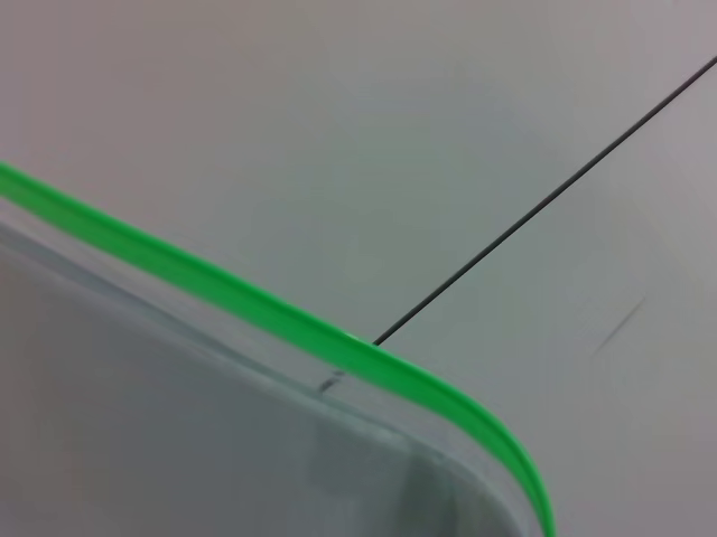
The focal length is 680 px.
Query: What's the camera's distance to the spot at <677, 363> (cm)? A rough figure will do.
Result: 41 centimeters
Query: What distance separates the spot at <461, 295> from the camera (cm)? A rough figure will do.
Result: 41 centimeters
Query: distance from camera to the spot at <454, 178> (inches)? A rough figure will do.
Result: 17 inches
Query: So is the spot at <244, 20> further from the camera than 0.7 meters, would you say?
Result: no
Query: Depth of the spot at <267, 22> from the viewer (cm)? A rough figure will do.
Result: 45 centimeters
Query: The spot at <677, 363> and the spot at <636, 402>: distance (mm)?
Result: 36 millimeters
